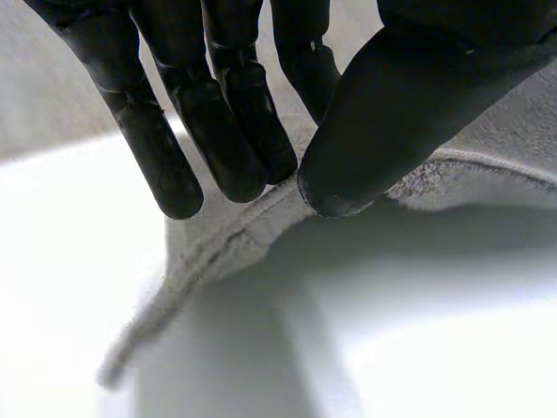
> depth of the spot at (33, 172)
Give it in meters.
0.499 m
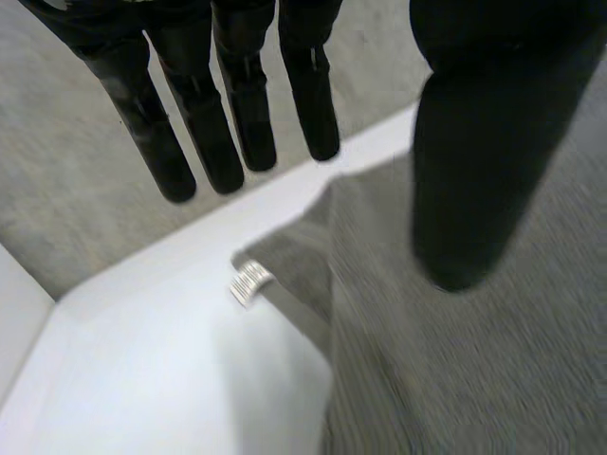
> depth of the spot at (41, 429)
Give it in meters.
0.334 m
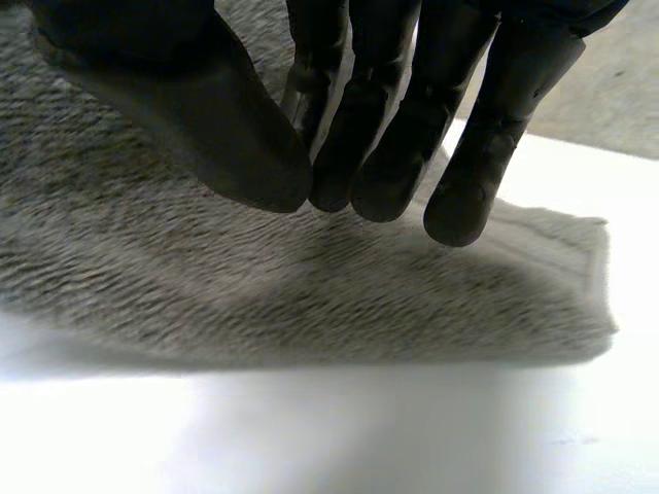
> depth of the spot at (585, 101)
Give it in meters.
0.586 m
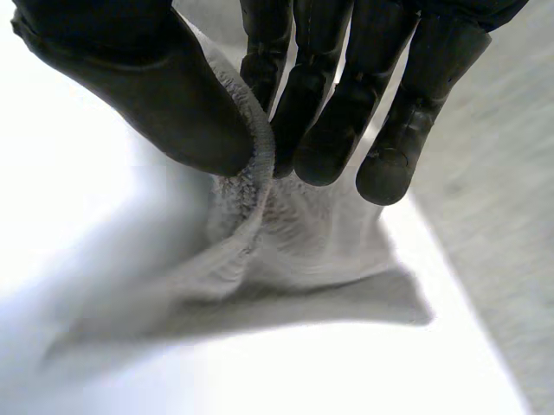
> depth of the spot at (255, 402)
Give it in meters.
0.222 m
